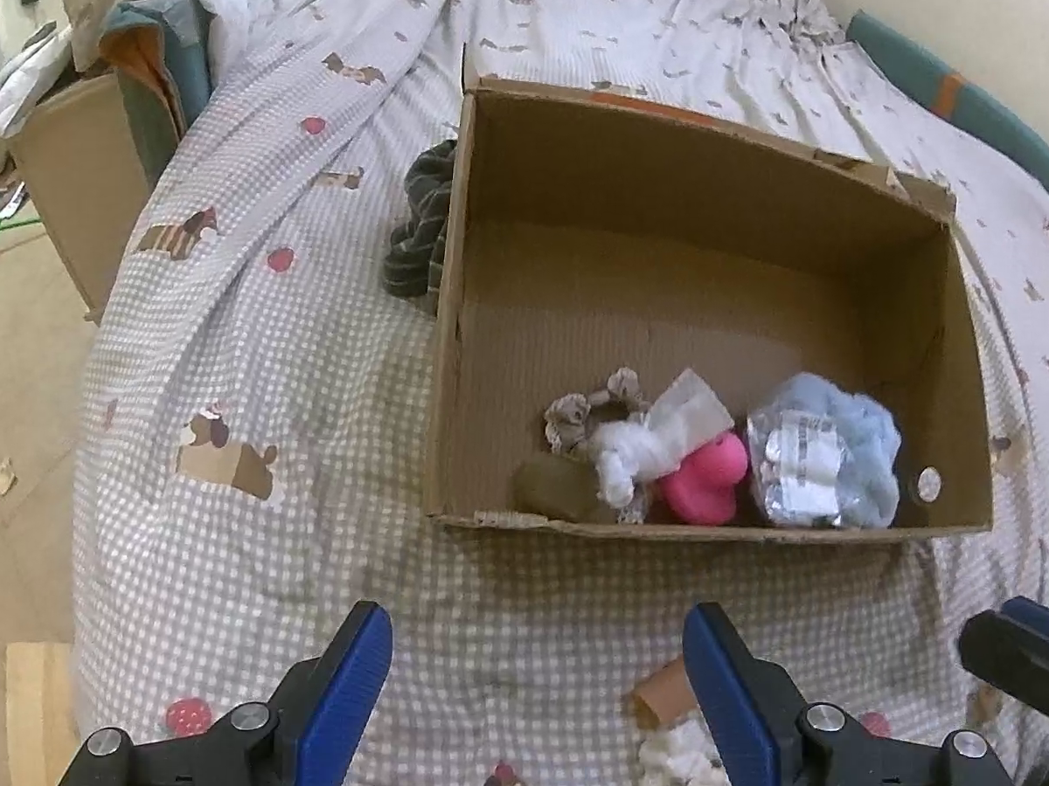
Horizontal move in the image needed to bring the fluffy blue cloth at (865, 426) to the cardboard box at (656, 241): left.
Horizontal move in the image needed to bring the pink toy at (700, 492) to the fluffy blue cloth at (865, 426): right.
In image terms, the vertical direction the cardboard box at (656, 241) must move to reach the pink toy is down.
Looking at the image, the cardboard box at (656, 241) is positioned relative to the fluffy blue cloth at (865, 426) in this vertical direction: up.
